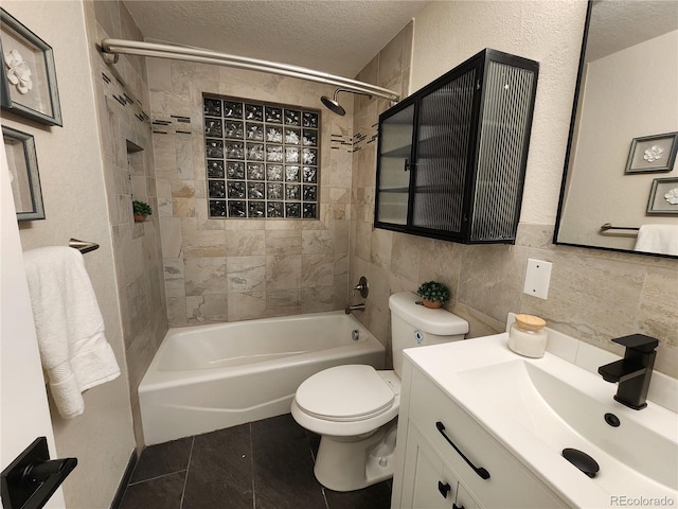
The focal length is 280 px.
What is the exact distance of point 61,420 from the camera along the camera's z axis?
33.9 inches

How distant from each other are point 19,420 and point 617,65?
145cm

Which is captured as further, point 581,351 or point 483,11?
point 483,11

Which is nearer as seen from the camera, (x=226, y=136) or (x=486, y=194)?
(x=486, y=194)

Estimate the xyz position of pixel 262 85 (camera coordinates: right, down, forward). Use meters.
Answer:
(-0.57, -1.26, 2.06)

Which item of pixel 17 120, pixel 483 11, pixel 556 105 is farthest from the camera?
pixel 483 11

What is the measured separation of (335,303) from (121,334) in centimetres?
160

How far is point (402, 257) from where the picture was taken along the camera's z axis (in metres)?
1.71

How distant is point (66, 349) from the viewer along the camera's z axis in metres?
0.68

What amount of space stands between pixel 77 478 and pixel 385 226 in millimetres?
1595

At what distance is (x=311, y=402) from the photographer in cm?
123

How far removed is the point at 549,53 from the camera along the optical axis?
0.90m

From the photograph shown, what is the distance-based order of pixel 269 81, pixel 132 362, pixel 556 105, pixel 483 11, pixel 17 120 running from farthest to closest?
1. pixel 269 81
2. pixel 132 362
3. pixel 483 11
4. pixel 556 105
5. pixel 17 120

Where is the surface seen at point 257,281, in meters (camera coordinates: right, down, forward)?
(-0.67, 0.22, 2.31)

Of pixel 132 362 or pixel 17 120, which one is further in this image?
pixel 132 362

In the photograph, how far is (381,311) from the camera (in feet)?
6.51

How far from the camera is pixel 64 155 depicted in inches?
36.3

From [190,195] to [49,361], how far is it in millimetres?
1611

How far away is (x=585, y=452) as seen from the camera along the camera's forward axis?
698 millimetres

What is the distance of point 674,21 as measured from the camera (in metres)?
0.65

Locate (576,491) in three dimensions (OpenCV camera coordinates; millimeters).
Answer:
(402, 401, 469)

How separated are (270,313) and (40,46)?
6.46ft

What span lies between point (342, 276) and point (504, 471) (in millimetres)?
1997
